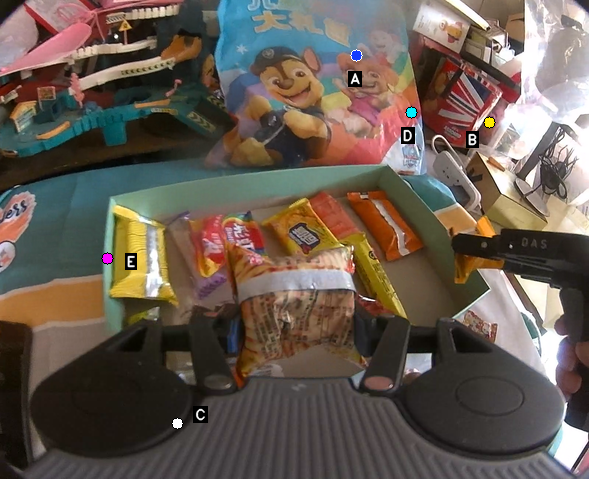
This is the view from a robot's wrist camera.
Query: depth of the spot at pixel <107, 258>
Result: 20.2 cm
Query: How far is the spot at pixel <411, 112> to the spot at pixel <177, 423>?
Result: 52.7 cm
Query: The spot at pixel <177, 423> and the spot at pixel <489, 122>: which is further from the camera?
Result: The spot at pixel <489, 122>
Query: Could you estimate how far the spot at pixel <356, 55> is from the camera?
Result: 43.4 cm
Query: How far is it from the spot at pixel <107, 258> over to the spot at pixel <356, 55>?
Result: 51.9 cm
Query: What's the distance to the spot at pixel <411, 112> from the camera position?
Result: 43.3 cm
